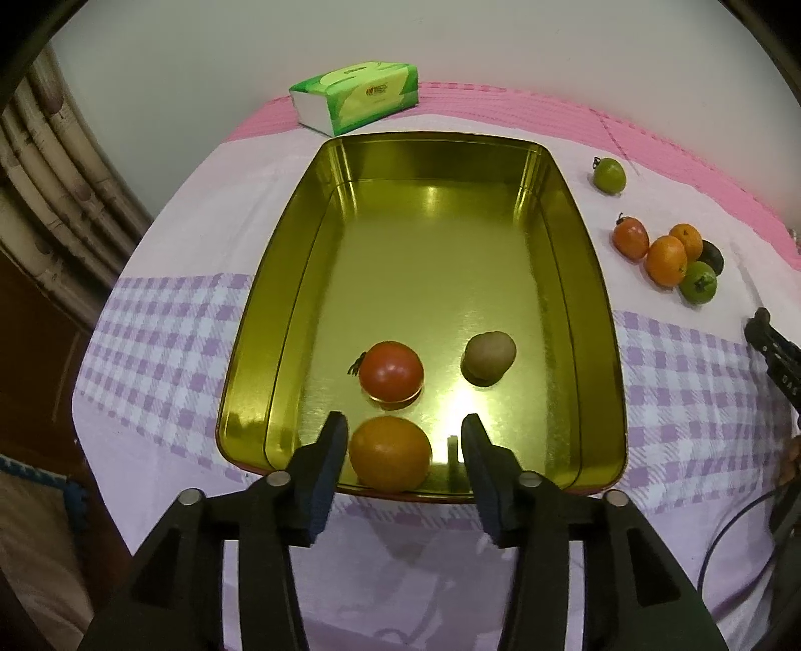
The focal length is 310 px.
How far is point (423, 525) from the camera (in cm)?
13.1
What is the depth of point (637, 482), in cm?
12.2
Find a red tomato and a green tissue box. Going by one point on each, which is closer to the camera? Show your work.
Red tomato: pixel (390, 369), depth: about 14.0 cm
Green tissue box: pixel (343, 100), depth: about 25.1 cm
Comparison: 14.0 < 25.1
Answer: red tomato
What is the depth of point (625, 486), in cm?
12.2
